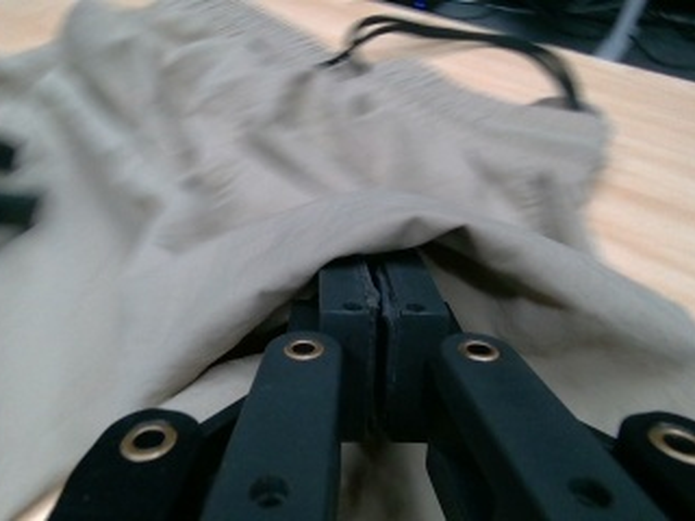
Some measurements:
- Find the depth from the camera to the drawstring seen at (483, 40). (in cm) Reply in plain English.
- Measured from the camera, the drawstring seen at (483, 40) is 38.0 cm away.
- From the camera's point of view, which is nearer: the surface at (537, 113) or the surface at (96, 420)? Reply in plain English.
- For the surface at (537, 113) versus the surface at (96, 420), closer to the camera is the surface at (96, 420).
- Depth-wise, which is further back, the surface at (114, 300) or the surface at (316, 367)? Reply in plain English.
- Ranking the surface at (114, 300) and the surface at (316, 367) by depth, the farther comes out as the surface at (114, 300).
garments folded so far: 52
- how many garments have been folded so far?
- 52 garments have been folded so far.
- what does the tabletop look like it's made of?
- it looks like light wood, or something with a wood-grain finish.
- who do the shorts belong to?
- can't tell from the photo
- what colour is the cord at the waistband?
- black
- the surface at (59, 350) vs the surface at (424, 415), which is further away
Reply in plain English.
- From the camera's viewpoint, the farther of the surface at (59, 350) and the surface at (424, 415) is the surface at (59, 350).
